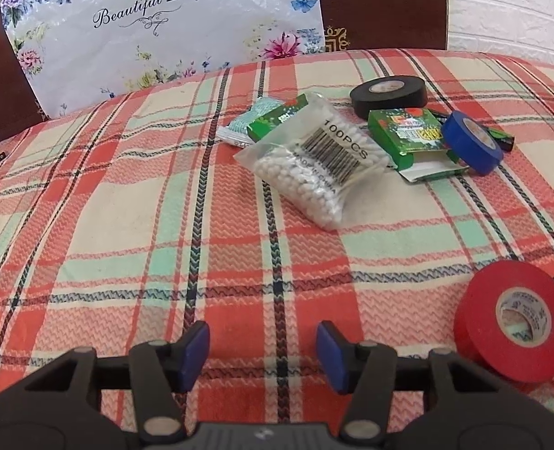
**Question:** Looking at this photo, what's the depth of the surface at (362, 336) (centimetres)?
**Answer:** The surface at (362, 336) sits about 15.8 cm away.

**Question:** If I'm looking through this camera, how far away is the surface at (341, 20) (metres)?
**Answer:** Approximately 0.425 m.

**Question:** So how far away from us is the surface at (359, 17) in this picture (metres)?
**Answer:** Maybe 0.422 m.

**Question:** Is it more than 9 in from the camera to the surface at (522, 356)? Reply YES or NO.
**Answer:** NO.

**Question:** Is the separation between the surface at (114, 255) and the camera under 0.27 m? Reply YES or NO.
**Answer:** YES.

